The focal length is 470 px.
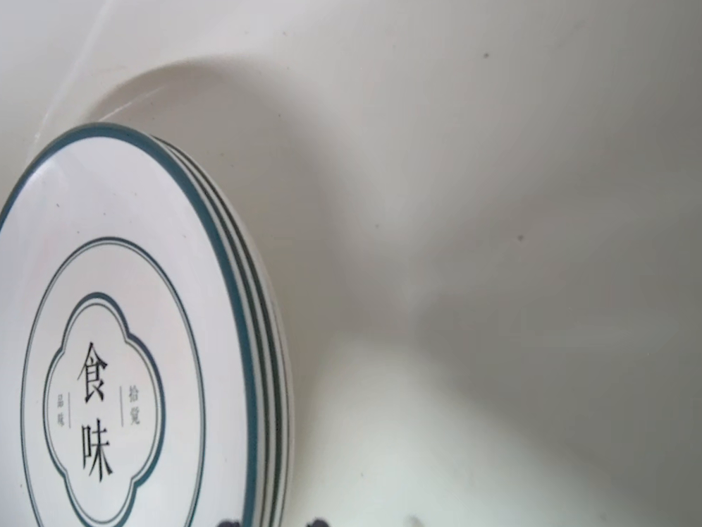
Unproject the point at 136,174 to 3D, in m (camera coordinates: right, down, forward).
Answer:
(-0.069, -0.027, 0.144)

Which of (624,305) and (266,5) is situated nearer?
(624,305)

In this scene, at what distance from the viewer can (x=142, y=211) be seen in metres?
0.147

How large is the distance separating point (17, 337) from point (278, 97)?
0.151 meters

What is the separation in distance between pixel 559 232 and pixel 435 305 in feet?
0.103

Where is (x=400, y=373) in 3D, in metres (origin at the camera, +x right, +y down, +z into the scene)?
(0.012, 0.027, 0.129)

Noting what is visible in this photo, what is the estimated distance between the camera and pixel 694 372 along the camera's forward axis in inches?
3.94

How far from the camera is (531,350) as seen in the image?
0.375ft

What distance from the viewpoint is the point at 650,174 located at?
0.347 ft

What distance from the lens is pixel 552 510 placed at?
110 mm

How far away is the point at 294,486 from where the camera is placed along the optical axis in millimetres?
143

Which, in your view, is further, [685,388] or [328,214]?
[328,214]

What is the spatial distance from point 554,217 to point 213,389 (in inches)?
3.74

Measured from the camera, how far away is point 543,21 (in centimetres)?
11.6

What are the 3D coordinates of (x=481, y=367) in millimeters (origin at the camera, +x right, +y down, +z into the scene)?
(30, 23, 119)

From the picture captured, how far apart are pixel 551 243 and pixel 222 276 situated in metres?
0.076

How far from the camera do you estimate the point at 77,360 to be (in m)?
0.168

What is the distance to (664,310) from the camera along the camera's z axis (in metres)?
0.103

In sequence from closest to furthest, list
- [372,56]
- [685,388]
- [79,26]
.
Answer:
1. [685,388]
2. [372,56]
3. [79,26]

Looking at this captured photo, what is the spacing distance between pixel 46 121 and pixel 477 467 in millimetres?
217

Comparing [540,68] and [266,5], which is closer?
[540,68]

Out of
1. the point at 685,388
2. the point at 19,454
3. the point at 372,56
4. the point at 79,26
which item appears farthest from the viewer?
the point at 19,454
